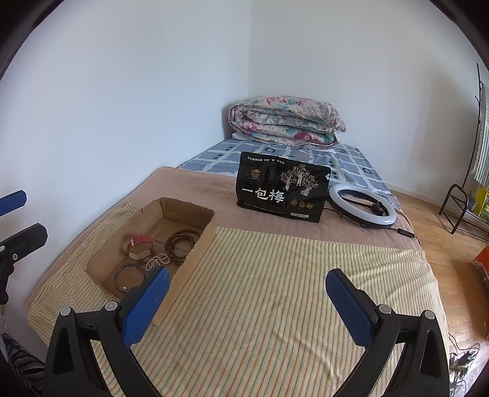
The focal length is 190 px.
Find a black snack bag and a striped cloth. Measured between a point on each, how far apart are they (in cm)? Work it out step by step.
Black snack bag: at (281, 191), depth ≈ 47.5 cm
Striped cloth: at (275, 290), depth ≈ 31.1 cm
Gap across the image ≈ 19.6 cm
Depth gap = 47.5 − 31.1 = 16.4 cm
Distance = √(gap across the image² + depth gap²) = √(19.6² + 16.4²) = 25.6 cm
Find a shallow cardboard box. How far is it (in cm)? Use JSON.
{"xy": [198, 245], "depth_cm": 33.1}
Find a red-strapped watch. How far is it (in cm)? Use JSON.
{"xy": [141, 244], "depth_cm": 32.4}
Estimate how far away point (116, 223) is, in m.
0.433
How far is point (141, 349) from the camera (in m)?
0.201
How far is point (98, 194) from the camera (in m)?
0.452
